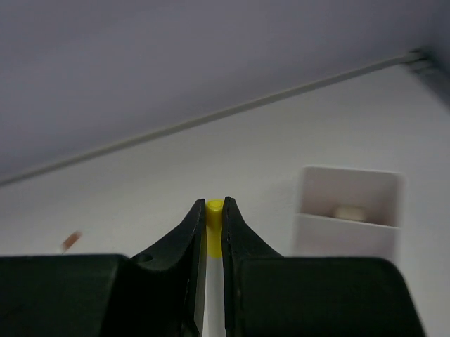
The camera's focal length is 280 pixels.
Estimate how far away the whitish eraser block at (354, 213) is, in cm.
30.7
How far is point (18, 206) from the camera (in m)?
0.586
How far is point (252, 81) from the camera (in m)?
0.574
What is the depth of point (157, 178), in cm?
52.4
